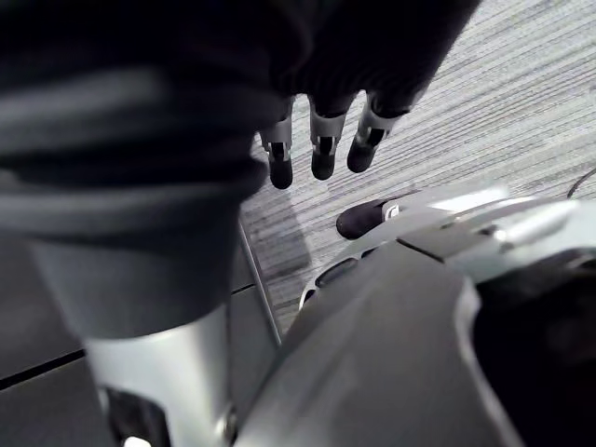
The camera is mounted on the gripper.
<question>What's the depth to the point at (224, 238)? Roughly is fine.</question>
<answer>7 cm, roughly.</answer>
<question>What's the depth to the point at (285, 104)? Roughly is fine.</question>
<answer>7 cm, roughly.</answer>
<question>What's the depth to the point at (542, 271)? Roughly is fine.</question>
<answer>9 cm, roughly.</answer>
